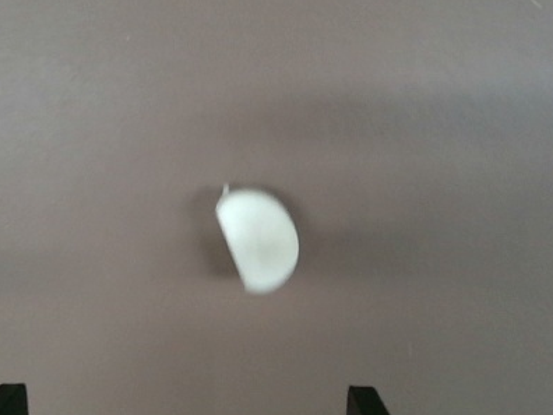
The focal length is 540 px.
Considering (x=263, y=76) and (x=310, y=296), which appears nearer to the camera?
(x=263, y=76)

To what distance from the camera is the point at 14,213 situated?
33.2cm

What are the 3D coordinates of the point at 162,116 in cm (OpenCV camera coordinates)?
(-7.2, -5.7, 33.7)

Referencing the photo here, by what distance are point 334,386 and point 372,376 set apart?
0.028m

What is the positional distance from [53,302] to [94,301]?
0.027 metres

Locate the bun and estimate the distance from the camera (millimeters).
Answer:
(257,238), 340 millimeters

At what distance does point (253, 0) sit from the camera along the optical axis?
334mm

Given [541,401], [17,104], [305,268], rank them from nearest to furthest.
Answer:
[17,104]
[305,268]
[541,401]

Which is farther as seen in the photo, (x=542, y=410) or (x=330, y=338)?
(x=542, y=410)

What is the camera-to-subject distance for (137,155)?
1.111 feet

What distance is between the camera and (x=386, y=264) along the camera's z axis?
0.377 meters

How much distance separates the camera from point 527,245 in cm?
39.1

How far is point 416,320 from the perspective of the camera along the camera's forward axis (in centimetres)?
38.8

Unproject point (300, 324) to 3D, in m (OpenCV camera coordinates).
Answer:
(0.016, 0.081, 0.376)

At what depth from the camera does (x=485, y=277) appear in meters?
0.390

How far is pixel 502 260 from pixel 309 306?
0.451 ft

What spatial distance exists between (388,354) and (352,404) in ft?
0.843

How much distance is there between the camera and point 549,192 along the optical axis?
38.6 centimetres
